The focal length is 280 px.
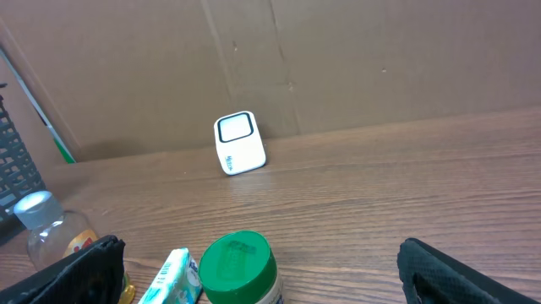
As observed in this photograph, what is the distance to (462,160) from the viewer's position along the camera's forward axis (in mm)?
409

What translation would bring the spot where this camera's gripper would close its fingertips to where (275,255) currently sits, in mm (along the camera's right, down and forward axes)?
(10, 94, 243)

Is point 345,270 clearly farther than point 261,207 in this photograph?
No

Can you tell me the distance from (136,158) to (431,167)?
2.448ft

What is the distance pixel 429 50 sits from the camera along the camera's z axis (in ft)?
1.649

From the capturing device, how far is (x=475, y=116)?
52.0 cm

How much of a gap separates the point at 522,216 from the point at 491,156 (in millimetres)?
133

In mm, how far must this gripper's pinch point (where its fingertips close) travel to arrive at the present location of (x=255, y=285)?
136

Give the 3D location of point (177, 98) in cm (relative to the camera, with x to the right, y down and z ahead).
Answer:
(-23.6, -13.6, 70.8)

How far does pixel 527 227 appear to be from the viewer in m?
0.284

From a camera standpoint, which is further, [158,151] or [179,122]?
[158,151]

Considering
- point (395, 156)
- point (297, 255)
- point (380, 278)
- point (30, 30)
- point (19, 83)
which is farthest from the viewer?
point (19, 83)

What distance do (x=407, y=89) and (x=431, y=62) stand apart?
61 mm

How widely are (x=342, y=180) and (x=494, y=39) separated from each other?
14.30 inches

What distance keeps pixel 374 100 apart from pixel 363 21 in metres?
0.158

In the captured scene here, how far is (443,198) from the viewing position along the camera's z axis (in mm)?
351

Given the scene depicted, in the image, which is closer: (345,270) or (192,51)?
(345,270)

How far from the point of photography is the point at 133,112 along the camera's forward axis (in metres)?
0.775

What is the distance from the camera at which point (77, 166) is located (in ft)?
2.881

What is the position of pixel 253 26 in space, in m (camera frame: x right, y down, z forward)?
(-0.031, -0.258, 0.567)

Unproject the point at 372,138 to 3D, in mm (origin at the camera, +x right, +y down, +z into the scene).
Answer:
(209, -26, 549)

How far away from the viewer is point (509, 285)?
239 millimetres

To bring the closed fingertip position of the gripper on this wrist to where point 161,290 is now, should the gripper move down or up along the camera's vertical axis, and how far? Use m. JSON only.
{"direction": "down", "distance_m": 0.102}

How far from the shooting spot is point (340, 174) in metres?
0.461

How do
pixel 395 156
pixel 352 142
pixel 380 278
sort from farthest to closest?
pixel 352 142 → pixel 395 156 → pixel 380 278

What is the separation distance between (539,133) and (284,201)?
0.409 metres

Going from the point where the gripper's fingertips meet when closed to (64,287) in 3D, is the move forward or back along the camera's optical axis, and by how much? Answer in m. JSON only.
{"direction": "back", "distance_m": 0.027}
